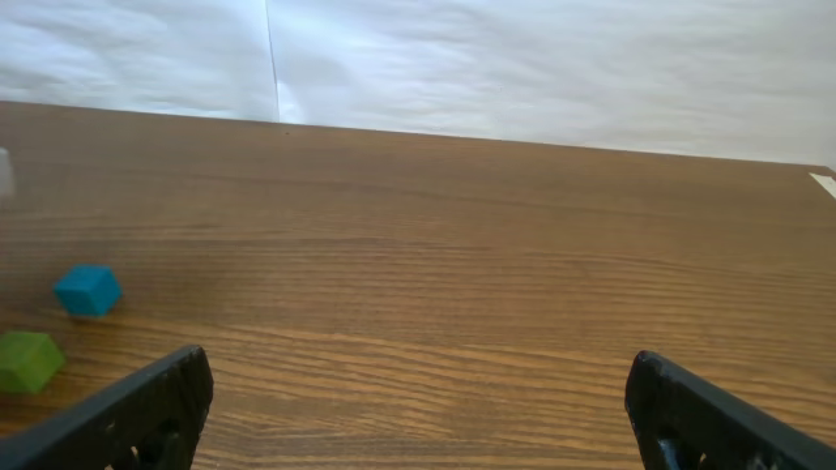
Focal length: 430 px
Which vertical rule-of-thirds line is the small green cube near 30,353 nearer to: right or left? left
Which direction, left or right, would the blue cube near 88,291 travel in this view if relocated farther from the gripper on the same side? left
